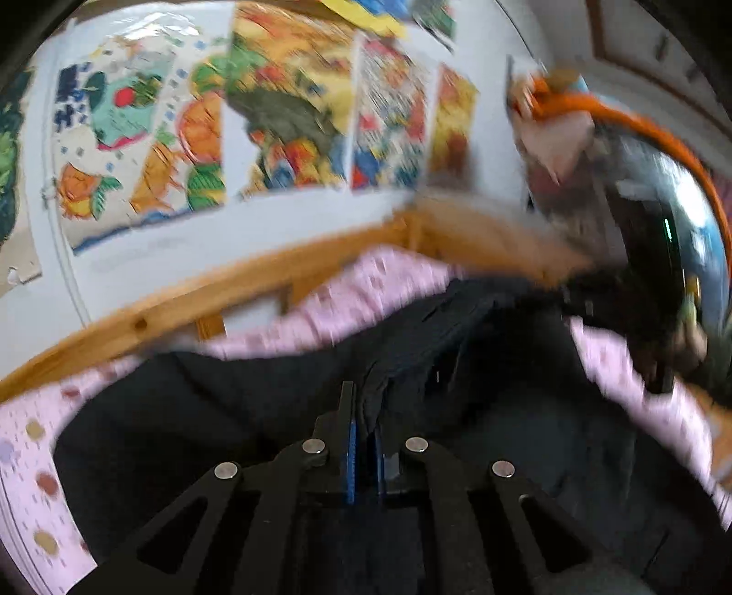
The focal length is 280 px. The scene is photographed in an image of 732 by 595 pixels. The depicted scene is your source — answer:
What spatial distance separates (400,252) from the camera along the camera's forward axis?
0.46 m

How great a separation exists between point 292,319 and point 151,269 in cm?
24.2

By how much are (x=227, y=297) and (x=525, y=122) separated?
27.08 inches

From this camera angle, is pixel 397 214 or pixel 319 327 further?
pixel 397 214

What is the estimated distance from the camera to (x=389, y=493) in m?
0.06

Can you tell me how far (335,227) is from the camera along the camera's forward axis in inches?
22.02

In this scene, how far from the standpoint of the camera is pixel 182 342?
365mm

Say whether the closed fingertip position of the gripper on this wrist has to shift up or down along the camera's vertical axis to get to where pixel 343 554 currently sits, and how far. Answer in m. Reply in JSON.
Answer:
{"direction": "down", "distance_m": 0.061}

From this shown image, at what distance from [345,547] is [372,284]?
323 mm

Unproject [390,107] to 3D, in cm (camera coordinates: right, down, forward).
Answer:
(6.3, -46.8, 49.9)

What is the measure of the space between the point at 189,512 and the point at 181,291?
0.36 metres

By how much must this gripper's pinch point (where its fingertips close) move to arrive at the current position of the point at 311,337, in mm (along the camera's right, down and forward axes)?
(-51, -15, 154)

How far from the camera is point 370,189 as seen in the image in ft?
1.91

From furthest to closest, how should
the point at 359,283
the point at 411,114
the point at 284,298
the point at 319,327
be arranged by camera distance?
the point at 411,114 → the point at 284,298 → the point at 359,283 → the point at 319,327

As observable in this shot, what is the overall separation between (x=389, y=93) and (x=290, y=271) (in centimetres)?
45.5

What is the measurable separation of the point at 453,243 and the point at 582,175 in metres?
0.35

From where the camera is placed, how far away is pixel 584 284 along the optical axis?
169 mm

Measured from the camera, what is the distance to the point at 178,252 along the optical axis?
348 millimetres

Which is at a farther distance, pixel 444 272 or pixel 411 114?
pixel 411 114

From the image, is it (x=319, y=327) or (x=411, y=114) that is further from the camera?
(x=411, y=114)

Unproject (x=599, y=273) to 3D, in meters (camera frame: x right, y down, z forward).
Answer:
(0.197, -0.037, 0.171)

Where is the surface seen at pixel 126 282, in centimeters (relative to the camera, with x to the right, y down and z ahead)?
(-33.9, -5.1, 29.8)

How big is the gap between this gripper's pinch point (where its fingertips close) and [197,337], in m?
0.36

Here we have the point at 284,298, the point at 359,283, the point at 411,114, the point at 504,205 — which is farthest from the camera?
the point at 504,205

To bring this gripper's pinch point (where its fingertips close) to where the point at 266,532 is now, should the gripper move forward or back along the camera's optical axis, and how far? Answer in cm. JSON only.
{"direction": "back", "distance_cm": 8.8}

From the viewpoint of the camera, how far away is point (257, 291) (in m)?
0.42

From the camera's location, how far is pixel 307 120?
0.40 m
